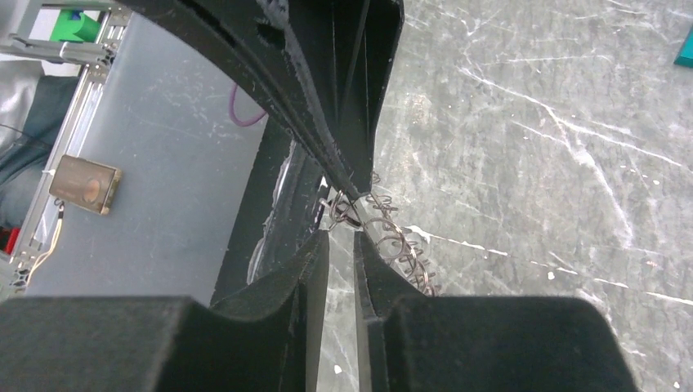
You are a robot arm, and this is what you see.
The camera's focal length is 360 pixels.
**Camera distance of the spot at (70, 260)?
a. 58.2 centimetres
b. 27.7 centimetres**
a. 58.2 centimetres

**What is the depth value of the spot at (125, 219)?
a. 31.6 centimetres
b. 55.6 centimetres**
b. 55.6 centimetres

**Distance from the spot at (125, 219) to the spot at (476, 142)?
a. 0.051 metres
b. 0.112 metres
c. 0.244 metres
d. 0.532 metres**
d. 0.532 metres

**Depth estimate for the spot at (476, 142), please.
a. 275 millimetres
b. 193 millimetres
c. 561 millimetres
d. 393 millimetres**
d. 393 millimetres

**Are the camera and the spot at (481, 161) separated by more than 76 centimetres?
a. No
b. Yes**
a. No

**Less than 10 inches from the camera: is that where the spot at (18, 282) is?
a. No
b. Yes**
a. No

